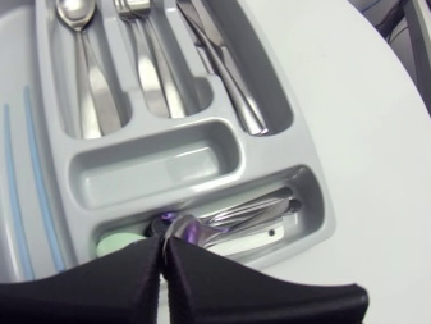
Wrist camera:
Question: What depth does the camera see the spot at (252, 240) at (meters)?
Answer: 0.24

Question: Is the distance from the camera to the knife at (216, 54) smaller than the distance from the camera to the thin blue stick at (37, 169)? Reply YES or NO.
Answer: NO

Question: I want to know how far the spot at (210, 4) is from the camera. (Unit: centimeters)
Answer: 31

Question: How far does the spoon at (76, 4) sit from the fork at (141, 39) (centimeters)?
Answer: 9

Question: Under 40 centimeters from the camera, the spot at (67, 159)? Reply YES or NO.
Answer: YES

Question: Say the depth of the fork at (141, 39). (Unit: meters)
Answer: 0.28

